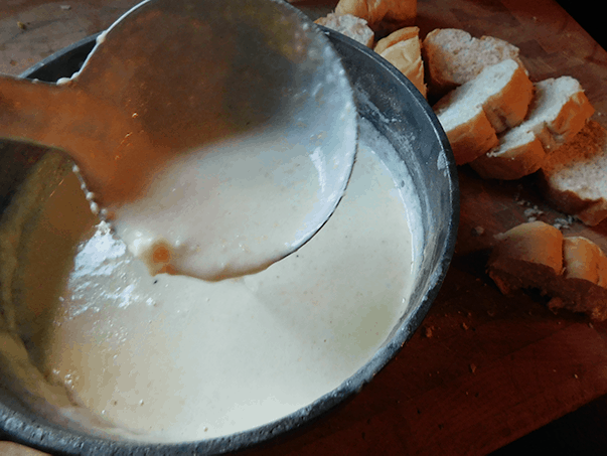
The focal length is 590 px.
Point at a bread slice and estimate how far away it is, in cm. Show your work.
Pixel: (538, 131)
Edge pixels: (486, 178), (582, 89)
Size in pixels = √((582 - 486)² + (178 - 89)²) = 131 px
Physical size ≈ 6.5 cm
Distance from the camera = focal length · physical size / size in pixels = 590 · 6.5 / 131 = 29.3 cm
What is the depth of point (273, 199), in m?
0.227
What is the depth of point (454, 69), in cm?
32.8
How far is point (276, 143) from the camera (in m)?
0.237
